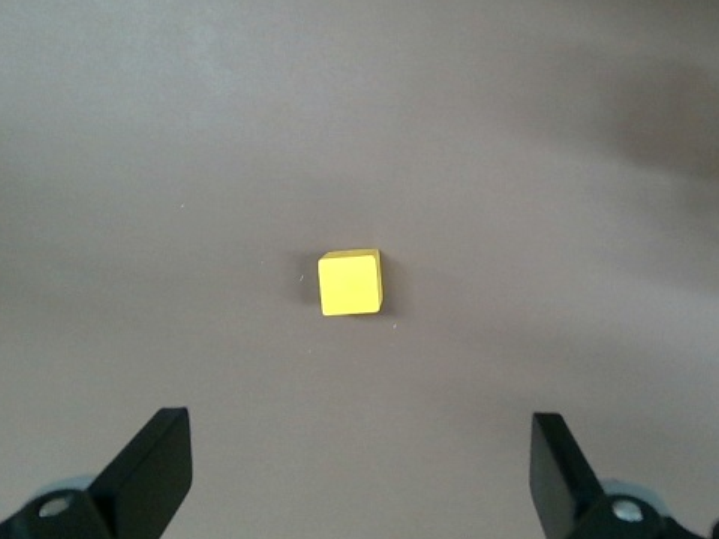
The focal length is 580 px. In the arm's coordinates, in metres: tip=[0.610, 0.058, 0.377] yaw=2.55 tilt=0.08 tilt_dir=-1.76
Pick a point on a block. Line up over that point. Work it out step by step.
Block: pixel (348, 274)
Where the gripper would land: (402, 261)
Offset right in the image ≈ -0.043 m
Offset up in the image ≈ -0.004 m
Image right, in the arm's axes = (cos(yaw), sin(yaw)) = (cos(2.55), sin(2.55)) = (-0.830, 0.558)
Image up, in the arm's axes = (-sin(yaw), cos(yaw)) = (-0.558, -0.830)
Move = offset right × image right + offset up × image up = -0.043 × (-0.830, 0.558) + (-0.004) × (-0.558, -0.830) = (0.038, -0.021) m
New position = tip + move = (0.610, 0.058) + (0.038, -0.021) = (0.648, 0.037) m
Length of the move = √(0.038² + (-0.021)²) = 0.043 m
Lined up already (within 0.02 m)? 0.043 ≥ 0.02, so no
